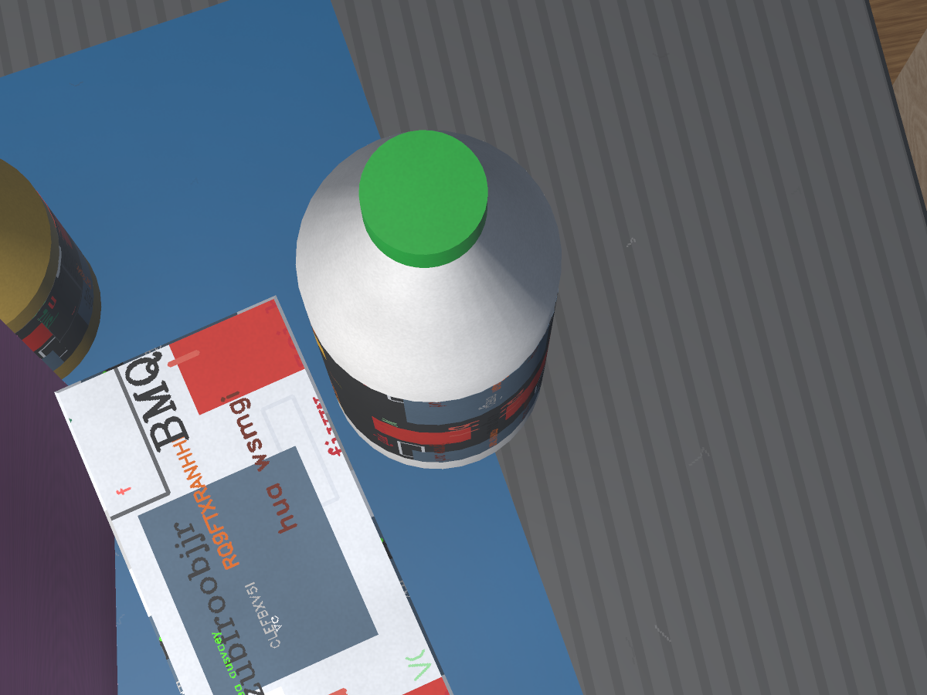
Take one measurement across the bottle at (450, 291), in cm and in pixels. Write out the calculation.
Physical size ≈ 6.7 cm
Opposite edges: (315, 337), (561, 255)
Size in the image = √((561 - 315)² + (337 - 255)²) = 259 px
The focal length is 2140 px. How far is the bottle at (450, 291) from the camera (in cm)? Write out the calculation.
Depth = focal length × physical size / size in the image = 2140 × 6.7 / 259 = 55.4 cm
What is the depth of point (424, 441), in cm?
63.6
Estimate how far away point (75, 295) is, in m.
0.659
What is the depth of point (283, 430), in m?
0.485
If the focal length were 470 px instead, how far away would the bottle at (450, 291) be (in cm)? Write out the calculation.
Depth = focal length × physical size / size in the image = 470 × 6.7 / 259 = 12.2 cm
